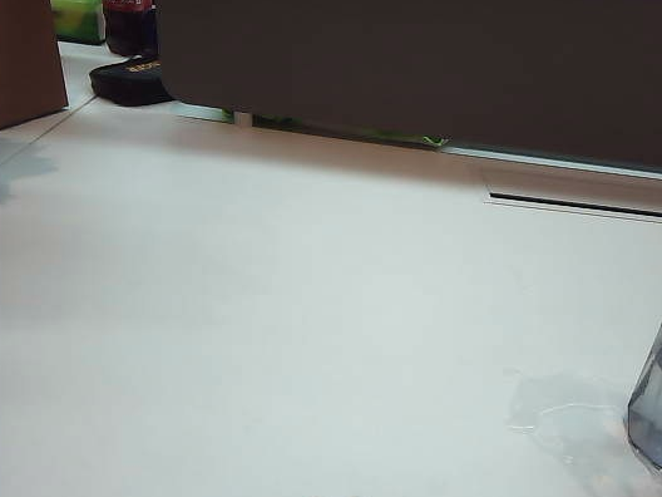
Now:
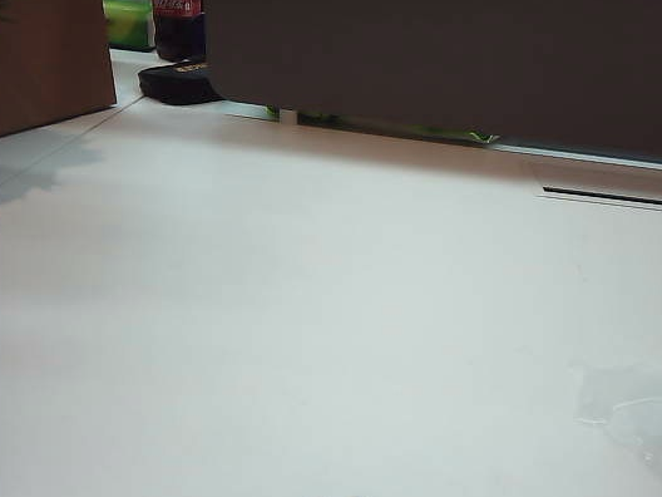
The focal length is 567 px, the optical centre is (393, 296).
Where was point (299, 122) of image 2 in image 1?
[254, 124]
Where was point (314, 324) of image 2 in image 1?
[268, 341]
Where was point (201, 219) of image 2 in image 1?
[157, 232]
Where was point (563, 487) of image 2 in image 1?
[491, 491]
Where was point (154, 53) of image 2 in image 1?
[105, 46]
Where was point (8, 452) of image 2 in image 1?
out of view
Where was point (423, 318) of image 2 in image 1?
[372, 331]
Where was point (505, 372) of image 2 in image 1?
[446, 383]
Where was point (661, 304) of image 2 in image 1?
[590, 311]
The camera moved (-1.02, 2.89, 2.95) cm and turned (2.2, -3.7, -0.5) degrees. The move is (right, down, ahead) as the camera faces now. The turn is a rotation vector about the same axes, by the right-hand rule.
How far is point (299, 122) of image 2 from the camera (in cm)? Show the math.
Same point in image 1: (254, 124)
Lens distortion: small
Without the rotation = (254, 124) rotated by (-2.2, 3.7, 0.5) degrees = (295, 149)
Shift in y = 149 - 122 = 27 px
Pixels from centre = 149 - 296 = -147 px
Depth = (focal length × move down - pixels from centre × move ahead) / shift = (567 × 2.89 - (-147) × 2.95) / 27 = (1638.63 - (-433.65)) / 27 = 2072.28 / 27 = 76.8 cm
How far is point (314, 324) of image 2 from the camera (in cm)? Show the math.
Same point in image 1: (268, 341)
Lens distortion: small
Without the rotation = (268, 341) rotated by (-2.2, 3.7, 0.5) degrees = (305, 361)
Shift in y = 361 - 324 = 37 px
Pixels from centre = 361 - 296 = 65 px
Depth = (focal length × move down - pixels from centre × move ahead) / shift = (567 × 2.89 - 65 × 2.95) / 37 = (1638.63 - 191.75) / 37 = 1446.88 / 37 = 39.1 cm
